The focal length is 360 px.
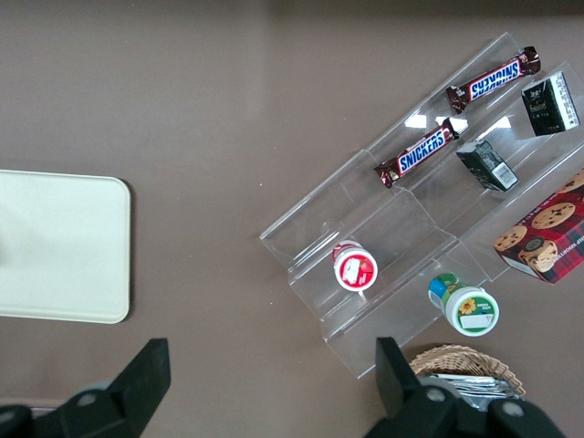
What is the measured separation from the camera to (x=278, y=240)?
2.013ft

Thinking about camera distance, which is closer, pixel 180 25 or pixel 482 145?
pixel 482 145

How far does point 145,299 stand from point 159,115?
318 millimetres

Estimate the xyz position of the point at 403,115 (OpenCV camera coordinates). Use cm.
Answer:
(17.1, -16.3, 58.5)

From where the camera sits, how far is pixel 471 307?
37.7 centimetres

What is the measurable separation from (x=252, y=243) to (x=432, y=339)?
351 mm

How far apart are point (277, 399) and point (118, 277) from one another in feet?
1.164

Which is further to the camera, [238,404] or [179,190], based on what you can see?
[238,404]

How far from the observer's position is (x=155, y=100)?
1.962 feet

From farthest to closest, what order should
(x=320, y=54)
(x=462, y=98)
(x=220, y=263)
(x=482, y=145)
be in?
(x=220, y=263) > (x=320, y=54) > (x=462, y=98) > (x=482, y=145)

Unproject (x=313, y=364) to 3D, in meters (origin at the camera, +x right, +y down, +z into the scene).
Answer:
(0.028, 0.262, 0.640)

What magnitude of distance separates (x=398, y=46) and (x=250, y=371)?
0.601 m

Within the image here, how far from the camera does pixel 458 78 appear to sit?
0.571 metres

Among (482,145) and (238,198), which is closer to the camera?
(482,145)

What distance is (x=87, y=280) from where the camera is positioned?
0.638 m

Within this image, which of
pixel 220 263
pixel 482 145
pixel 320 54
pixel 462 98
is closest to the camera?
pixel 482 145

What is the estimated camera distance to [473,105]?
0.571m

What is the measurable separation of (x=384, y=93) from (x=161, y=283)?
49.3 cm

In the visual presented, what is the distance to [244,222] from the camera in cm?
61.4

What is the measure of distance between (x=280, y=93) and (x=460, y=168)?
31.3cm

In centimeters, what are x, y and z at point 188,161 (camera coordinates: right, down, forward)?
(-18.3, -9.3, 60.7)

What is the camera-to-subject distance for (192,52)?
0.586 m

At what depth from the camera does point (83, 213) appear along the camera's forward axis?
24.53 inches
